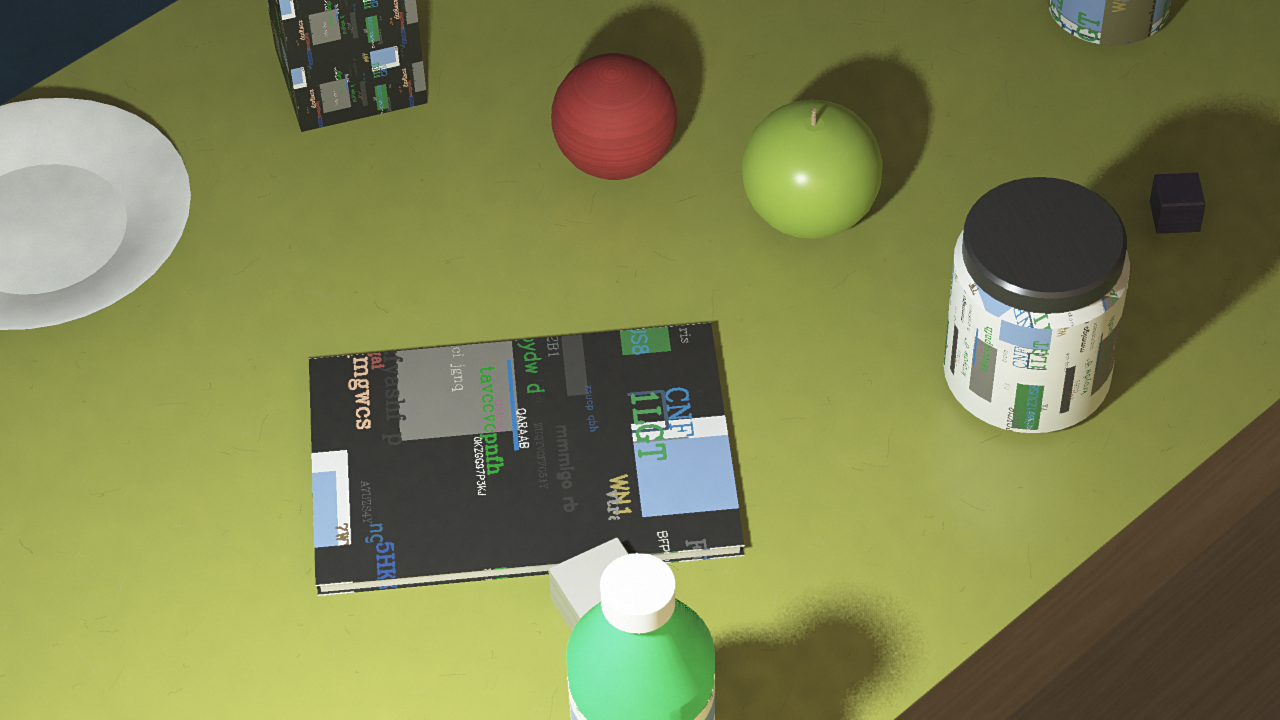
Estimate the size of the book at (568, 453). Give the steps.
Actual size ≈ 20.3 cm
Opposite edges: (312, 477), (728, 439)
Apparent size = sqrt((728 - 312)^2 + (477 - 439)^2) = 418 px
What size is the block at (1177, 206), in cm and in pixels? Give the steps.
Actual size ≈ 3.1 cm
Opposite edges: (1176, 173), (1179, 232)
Apparent size = sqrt((1179 - 1176)^2 + (232 - 173)^2) = 59 px
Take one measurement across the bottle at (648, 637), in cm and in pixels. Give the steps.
Actual size ≈ 5.8 cm
Opposite edges: (570, 637), (711, 637)
Apparent size = 711 - 570 = 141 px
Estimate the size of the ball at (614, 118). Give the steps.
Actual size ≈ 6.6 cm
Opposite edges: (614, 53), (614, 179)
Apparent size = 179 - 53 = 126 px
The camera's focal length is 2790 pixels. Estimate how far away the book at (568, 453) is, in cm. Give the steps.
Distance from the camera = focal length * actual size / apparent size = 2790 * 20.3 / 418 = 135.5 cm
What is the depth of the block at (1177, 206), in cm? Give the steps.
Distance from the camera = focal length * actual size / apparent size = 2790 * 3.1 / 59 = 146.6 cm
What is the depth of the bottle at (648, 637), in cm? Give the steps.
Distance from the camera = focal length * actual size / apparent size = 2790 * 5.8 / 141 = 114.8 cm
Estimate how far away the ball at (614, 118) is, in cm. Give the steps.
Distance from the camera = focal length * actual size / apparent size = 2790 * 6.6 / 126 = 146.1 cm
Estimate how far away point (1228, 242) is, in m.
1.45
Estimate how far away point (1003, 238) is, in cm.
131.8
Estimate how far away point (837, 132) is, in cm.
142.0
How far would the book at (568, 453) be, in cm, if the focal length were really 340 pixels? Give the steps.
Distance from the camera = focal length * actual size / apparent size = 340 * 20.3 / 418 = 16.5 cm
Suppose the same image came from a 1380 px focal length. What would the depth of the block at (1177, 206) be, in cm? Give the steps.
Distance from the camera = focal length * actual size / apparent size = 1380 * 3.1 / 59 = 72.5 cm
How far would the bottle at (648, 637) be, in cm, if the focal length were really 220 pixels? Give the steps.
Distance from the camera = focal length * actual size / apparent size = 220 * 5.8 / 141 = 9.0 cm
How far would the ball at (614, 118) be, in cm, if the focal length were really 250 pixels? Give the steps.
Distance from the camera = focal length * actual size / apparent size = 250 * 6.6 / 126 = 13.1 cm
